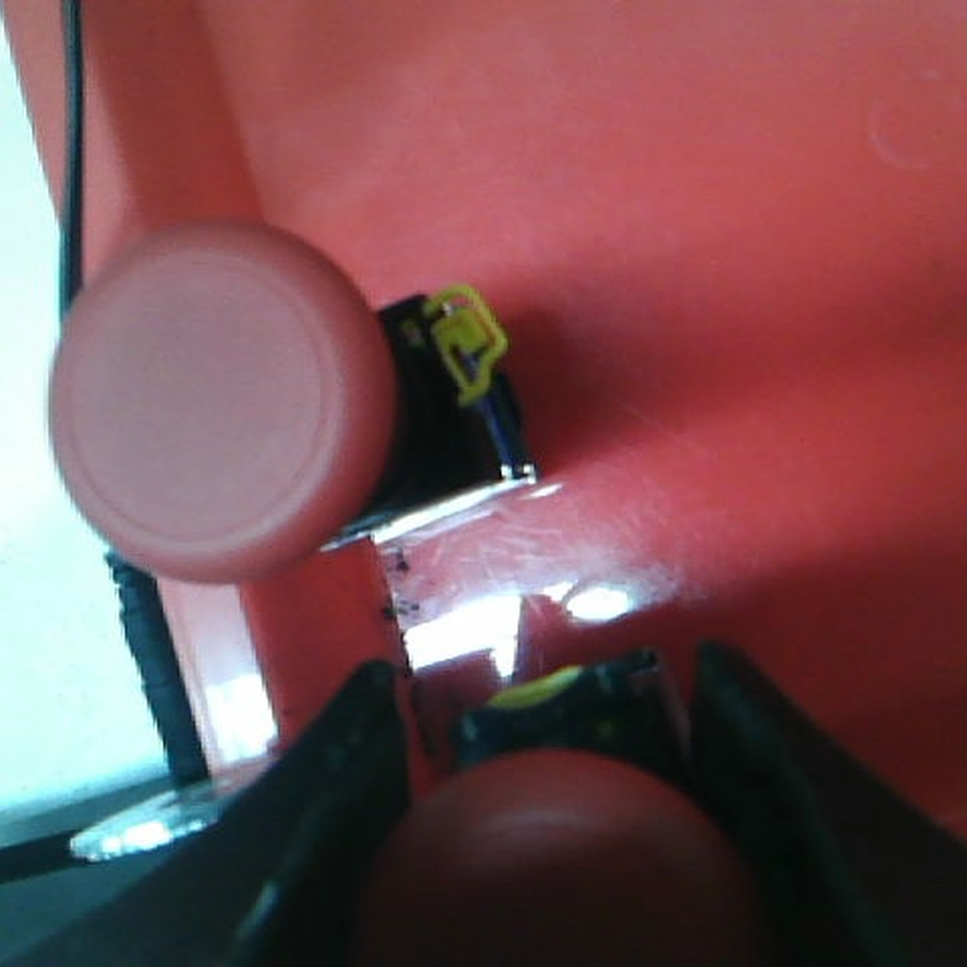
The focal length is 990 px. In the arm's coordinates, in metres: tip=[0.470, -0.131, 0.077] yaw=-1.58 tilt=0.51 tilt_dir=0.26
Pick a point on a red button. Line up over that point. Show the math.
Red button: pixel (559, 867)
Going straight down, the gripper lands at: (565, 732)
Error right in the picture ~ 0.003 m
Error up in the picture ~ -0.008 m
Picture right, in the arm's axes = (cos(yaw), sin(yaw)) = (cos(-1.58), sin(-1.58)) = (-0.009, -1.000)
Picture up, in the arm's axes = (-sin(yaw), cos(yaw)) = (1.000, -0.009)
Move = error right * picture right + error up * picture up = 0.003 * (-0.009, -1.000) + (-0.008) * (1.000, -0.009) = (-0.008, -0.003) m
Goal = tip + move = (0.470, -0.131) + (-0.008, -0.003) = (0.462, -0.134) m
Length of the move = sqrt((-0.008)**2 + (-0.003)**2) = 0.009 m
Lined up before the move (within 0.02 m)? 0.009 < 0.02, so yes
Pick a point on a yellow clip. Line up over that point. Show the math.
Yellow clip: pixel (464, 343)
Going straight down, the gripper lands at: (565, 732)
Error right in the picture ~ -0.014 m
Error up in the picture ~ 0.051 m
Picture right, in the arm's axes = (cos(yaw), sin(yaw)) = (cos(-1.58), sin(-1.58)) = (-0.009, -1.000)
Picture up, in the arm's axes = (-sin(yaw), cos(yaw)) = (1.000, -0.009)
Move = error right * picture right + error up * picture up = -0.014 * (-0.009, -1.000) + 0.051 * (1.000, -0.009) = (0.051, 0.014) m
Goal = tip + move = (0.470, -0.131) + (0.051, 0.014) = (0.521, -0.117) m
Length of the move = sqrt(0.051**2 + 0.014**2) = 0.053 m
Lined up before the move (within 0.02 m)? 0.053 >= 0.02, so no
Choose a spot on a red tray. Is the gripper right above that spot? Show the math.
Red tray: pixel (867, 303)
Going straight down, the gripper lands at: (565, 732)
Error right in the picture ~ 0.046 m
Error up in the picture ~ 0.063 m
Picture right, in the arm's axes = (cos(yaw), sin(yaw)) = (cos(-1.58), sin(-1.58)) = (-0.009, -1.000)
Picture up, in the arm's axes = (-sin(yaw), cos(yaw)) = (1.000, -0.009)
Move = error right * picture right + error up * picture up = 0.046 * (-0.009, -1.000) + 0.063 * (1.000, -0.009) = (0.063, -0.047) m
Goal = tip + move = (0.470, -0.131) + (0.063, -0.047) = (0.533, -0.178) m
Length of the move = sqrt(0.063**2 + (-0.047)**2) = 0.079 m
Lined up (within 0.02 m)? 0.079 >= 0.02, so no
